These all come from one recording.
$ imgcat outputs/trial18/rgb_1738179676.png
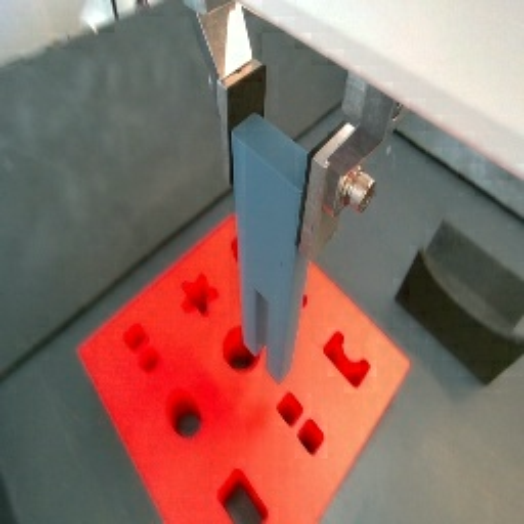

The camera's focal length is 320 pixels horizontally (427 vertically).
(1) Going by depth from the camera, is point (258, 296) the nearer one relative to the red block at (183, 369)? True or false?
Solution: true
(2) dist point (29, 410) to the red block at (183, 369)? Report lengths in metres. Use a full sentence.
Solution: From point (29, 410) to the red block at (183, 369) it is 0.171 m.
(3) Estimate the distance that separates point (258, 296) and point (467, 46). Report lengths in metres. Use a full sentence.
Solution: Point (258, 296) and point (467, 46) are 0.146 m apart.
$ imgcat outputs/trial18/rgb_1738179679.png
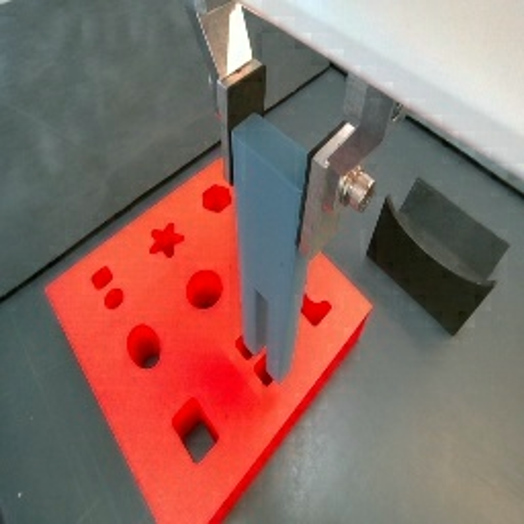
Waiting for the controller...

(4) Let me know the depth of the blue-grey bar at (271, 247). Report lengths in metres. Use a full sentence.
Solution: The blue-grey bar at (271, 247) lies at roughly 0.152 m from the camera.
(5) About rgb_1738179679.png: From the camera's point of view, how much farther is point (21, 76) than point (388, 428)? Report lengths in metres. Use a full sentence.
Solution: Subtracting the depth of point (388, 428) from that of point (21, 76) gives 0.051 m.
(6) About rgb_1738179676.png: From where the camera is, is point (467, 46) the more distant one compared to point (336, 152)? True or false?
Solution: false
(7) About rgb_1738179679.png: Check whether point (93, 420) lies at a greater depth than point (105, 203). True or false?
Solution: false
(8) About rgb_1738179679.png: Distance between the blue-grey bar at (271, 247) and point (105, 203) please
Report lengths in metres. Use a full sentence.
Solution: The direct distance between the blue-grey bar at (271, 247) and point (105, 203) works out to 0.324 m.
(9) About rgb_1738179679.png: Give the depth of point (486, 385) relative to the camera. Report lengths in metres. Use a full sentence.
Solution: From the lens, point (486, 385) is about 0.324 m away.
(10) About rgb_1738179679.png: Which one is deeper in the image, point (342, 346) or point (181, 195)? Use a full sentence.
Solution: When point (181, 195) and point (342, 346) are compared by camera distance, the farther is point (181, 195).
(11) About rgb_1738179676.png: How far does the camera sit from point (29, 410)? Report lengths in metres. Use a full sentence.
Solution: Along the camera's viewing axis, point (29, 410) is 0.324 m out.
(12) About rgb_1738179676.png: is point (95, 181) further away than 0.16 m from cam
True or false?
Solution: true
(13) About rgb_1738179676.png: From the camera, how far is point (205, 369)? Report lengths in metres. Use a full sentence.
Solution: Point (205, 369) appears at a camera distance of 0.298 m.
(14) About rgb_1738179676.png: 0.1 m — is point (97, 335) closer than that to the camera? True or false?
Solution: false
